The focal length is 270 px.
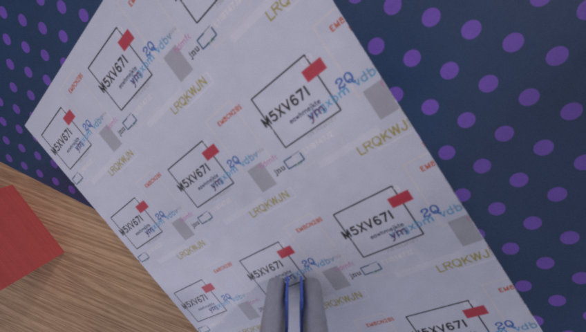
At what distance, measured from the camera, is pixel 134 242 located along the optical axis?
0.461 ft

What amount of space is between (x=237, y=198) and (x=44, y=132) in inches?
4.11

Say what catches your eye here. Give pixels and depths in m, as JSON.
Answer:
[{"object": "book", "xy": [267, 169], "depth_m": 0.103}]

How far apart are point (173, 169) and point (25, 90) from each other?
0.401 feet

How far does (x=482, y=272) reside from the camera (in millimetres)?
93

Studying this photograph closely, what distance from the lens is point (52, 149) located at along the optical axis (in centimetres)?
13.4

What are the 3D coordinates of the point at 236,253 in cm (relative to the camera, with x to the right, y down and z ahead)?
(-2.6, 4.0, 12.2)

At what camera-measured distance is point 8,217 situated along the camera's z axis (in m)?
0.190

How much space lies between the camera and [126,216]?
13.5cm

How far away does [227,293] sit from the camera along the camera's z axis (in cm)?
13.3

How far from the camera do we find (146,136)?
11.4 cm

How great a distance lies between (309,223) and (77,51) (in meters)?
0.117

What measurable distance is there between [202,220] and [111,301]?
160 millimetres

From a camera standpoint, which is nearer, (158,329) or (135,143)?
(135,143)

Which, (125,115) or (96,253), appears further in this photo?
(96,253)

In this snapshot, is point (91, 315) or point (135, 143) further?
point (91, 315)

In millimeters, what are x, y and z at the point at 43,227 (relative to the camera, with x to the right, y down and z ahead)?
(-188, 47, 204)

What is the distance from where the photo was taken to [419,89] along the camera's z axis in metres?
0.100
